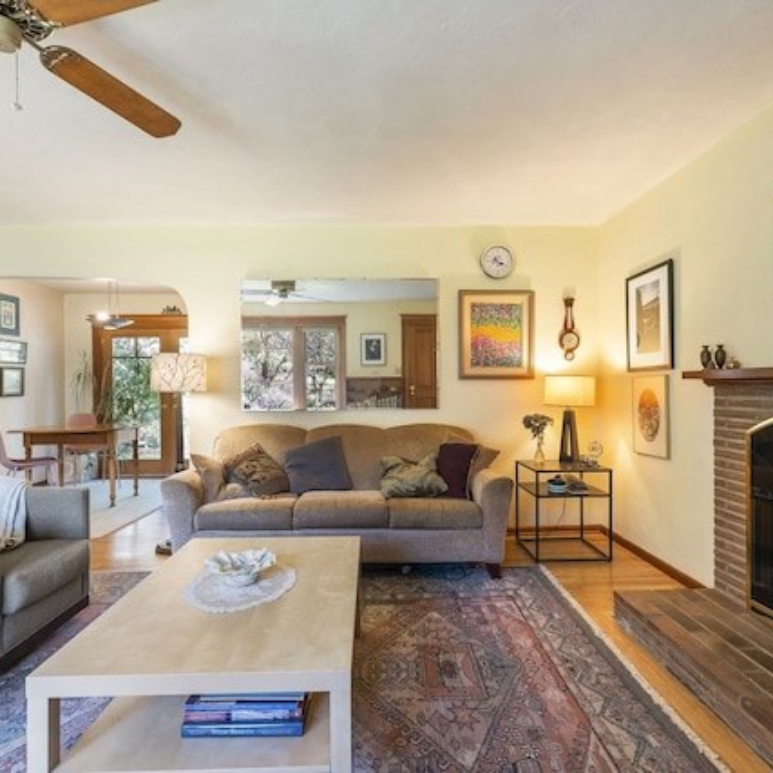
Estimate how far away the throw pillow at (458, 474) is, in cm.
346.9
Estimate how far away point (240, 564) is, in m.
1.925
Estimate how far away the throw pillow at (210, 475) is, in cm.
337.8
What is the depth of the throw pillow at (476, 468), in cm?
352.1
